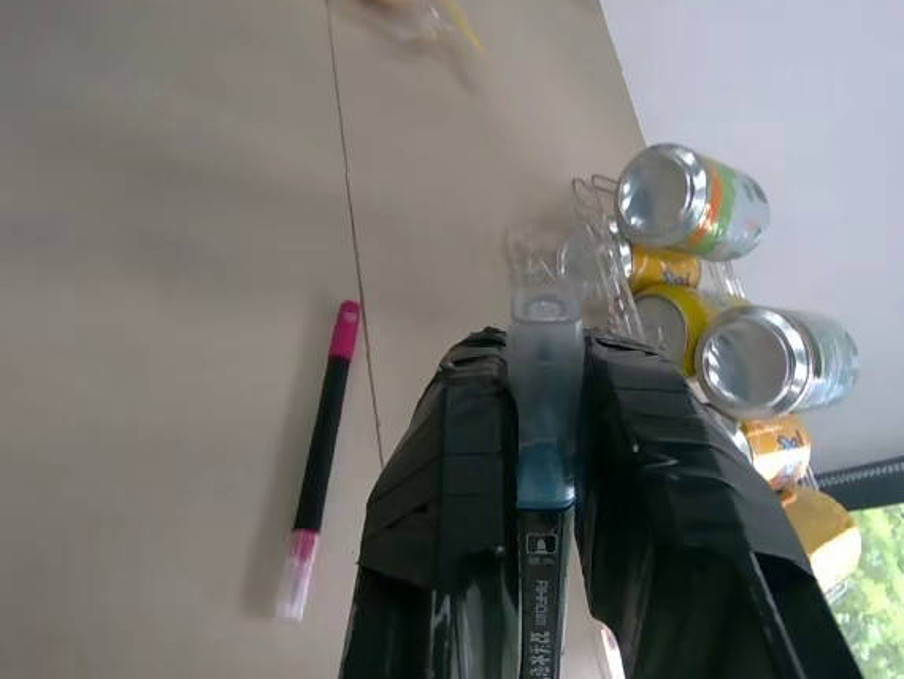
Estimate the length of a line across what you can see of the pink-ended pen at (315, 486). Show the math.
Physical size: about 14.2 cm
Edge pixels: (288, 617), (354, 302)
Size in pixels = sqrt((354 - 288)^2 + (617 - 302)^2) = 322 px
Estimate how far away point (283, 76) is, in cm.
36.0
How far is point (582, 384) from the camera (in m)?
0.082
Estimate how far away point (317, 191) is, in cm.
34.2
